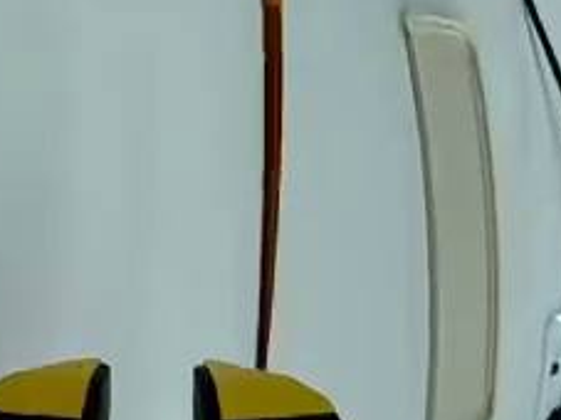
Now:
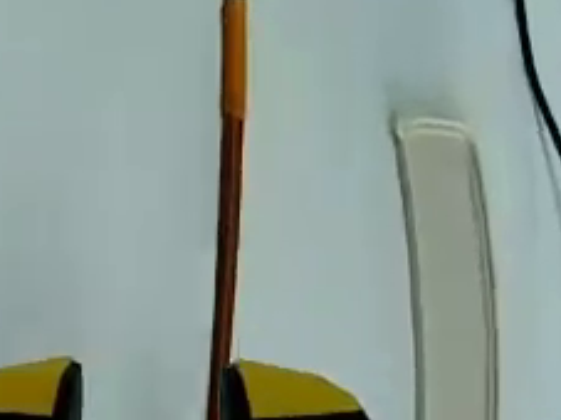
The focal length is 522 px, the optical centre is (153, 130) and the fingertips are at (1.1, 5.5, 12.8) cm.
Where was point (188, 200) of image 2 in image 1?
[238, 77]
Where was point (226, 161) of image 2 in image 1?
[267, 43]
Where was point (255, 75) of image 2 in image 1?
out of view
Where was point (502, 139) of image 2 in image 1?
[500, 51]
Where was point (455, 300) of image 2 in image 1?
[459, 184]
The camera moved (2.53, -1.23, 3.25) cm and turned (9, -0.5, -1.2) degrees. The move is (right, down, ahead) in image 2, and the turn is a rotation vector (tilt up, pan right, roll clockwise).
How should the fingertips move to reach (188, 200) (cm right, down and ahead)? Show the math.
In image 1: (238, 77)
Lens distortion: small
With the camera's turn undone = (238, 77) rotated by (-9, 0.5, 1.2) degrees = (243, 161)
Shift in x = 243 - 188 = 55 px
Pixels from centre = 243 - 153 = 90 px
Depth = (focal length × move right - pixels from centre × move ahead) / shift = (522 × 2.53 - 90 × 3.25) / 55 = (1320.66 - 292.5) / 55 = 1028.16 / 55 = 18.7 cm
Right of the camera = (x - centre x) × depth / focal length = (188 - 153) × 18.7 / 522 = 1.3 cm
Down from the camera = (y - centre y) × depth / focal length = (200 - 130) × 18.7 / 522 = 2.5 cm
From the fingertips = (right, down, depth) - fingertips = (1.3, 2.5, 18.7) - (1.1, 5.5, 12.8) = (0.2, -3.0, 5.9) cm
Between the fingers? no
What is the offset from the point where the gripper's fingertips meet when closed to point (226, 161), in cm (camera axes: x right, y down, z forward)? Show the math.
In image 1: (267, 43)
Lens distortion: too large to triangulate
Depth ≈ 19.1 cm
Right of the camera = (x - centre x) × depth / focal length = (226 - 153) × 19.1 / 522 = 2.7 cm
Down from the camera = (y - centre y) × depth / focal length = (161 - 130) × 19.1 / 522 = 1.1 cm
From the fingertips = (right, down, depth) - fingertips = (2.7, 1.1, 19.1) - (1.1, 5.5, 12.8) = (1.6, -4.4, 6.3) cm
Between the fingers? no
